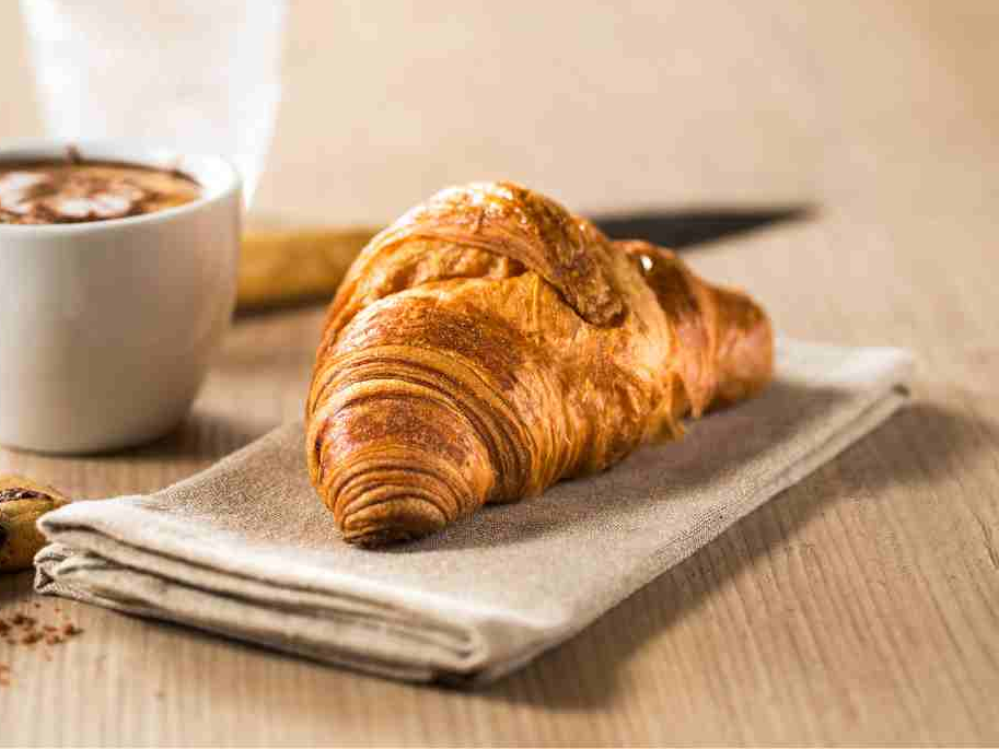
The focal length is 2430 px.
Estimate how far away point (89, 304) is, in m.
0.62
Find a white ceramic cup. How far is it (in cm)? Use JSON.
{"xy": [56, 303], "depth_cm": 62.2}
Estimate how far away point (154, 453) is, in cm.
65.7
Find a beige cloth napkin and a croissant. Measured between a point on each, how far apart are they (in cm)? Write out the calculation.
Beige cloth napkin: at (476, 563), depth ~ 55.0 cm
Croissant: at (511, 360), depth ~ 58.7 cm
Offset in the image plane ~ 4.6 cm
Depth offset = 58.7 - 55.0 = 3.7 cm
Total distance = sqrt(offset in the image plane**2 + depth offset**2) = sqrt(4.6**2 + 3.7**2) = 5.9 cm
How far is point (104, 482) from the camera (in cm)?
63.7
